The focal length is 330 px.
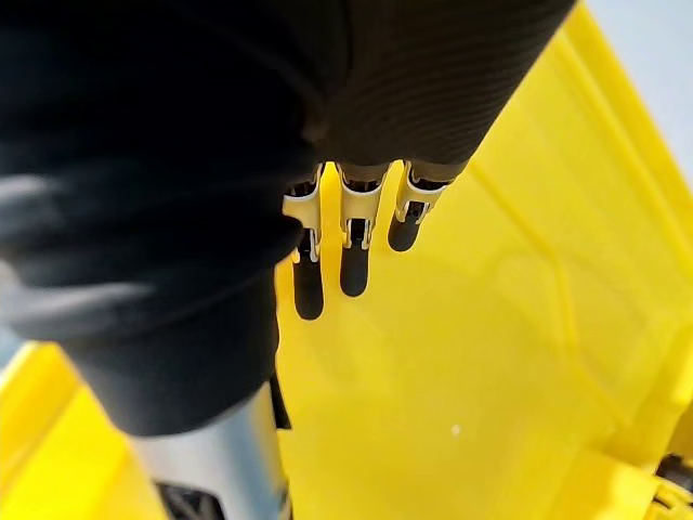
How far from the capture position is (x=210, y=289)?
0.162 ft

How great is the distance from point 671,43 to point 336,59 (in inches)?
14.43

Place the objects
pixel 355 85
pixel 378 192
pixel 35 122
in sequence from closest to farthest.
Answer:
pixel 35 122, pixel 355 85, pixel 378 192

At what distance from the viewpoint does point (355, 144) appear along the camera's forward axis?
0.253 feet

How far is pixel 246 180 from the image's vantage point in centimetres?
5.0

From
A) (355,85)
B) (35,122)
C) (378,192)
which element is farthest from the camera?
(378,192)

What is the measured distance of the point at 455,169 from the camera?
3.72 inches

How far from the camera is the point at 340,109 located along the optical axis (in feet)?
0.212

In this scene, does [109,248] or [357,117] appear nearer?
[109,248]

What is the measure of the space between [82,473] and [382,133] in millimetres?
169

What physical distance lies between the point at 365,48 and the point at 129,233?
0.147ft

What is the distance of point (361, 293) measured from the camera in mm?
162

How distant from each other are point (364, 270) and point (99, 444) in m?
0.132

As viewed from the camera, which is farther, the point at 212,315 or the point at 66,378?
the point at 66,378

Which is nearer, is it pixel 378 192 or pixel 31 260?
pixel 31 260

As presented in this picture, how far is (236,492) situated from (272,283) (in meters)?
0.042

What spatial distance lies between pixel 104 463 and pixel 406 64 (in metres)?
0.174

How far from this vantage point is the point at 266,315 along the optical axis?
0.062 m

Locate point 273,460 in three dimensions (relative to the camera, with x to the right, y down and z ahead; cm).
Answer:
(-1.3, 4.0, 7.1)

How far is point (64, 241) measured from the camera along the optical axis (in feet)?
0.137

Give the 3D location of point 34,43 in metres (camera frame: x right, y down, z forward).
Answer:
(-0.032, -0.024, 0.033)

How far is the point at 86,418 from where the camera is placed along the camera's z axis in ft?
0.431

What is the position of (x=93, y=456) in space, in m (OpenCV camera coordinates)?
(-0.098, 0.074, 0.132)
